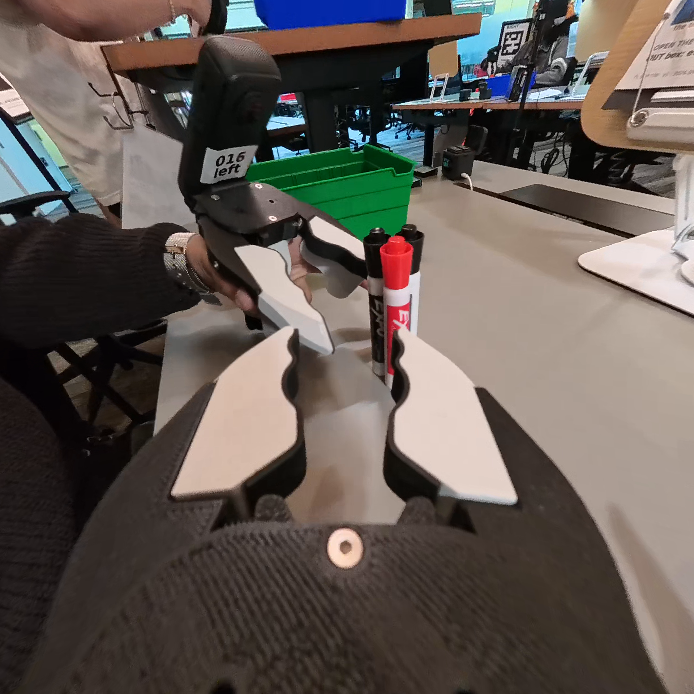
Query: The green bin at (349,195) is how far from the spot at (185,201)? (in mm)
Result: 219mm
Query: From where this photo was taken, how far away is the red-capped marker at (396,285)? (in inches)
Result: 6.9in
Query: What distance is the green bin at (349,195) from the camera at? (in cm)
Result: 38.2cm
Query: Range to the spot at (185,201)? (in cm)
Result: 22.6cm
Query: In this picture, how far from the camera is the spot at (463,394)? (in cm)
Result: 9.1cm
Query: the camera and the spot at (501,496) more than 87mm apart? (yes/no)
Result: no
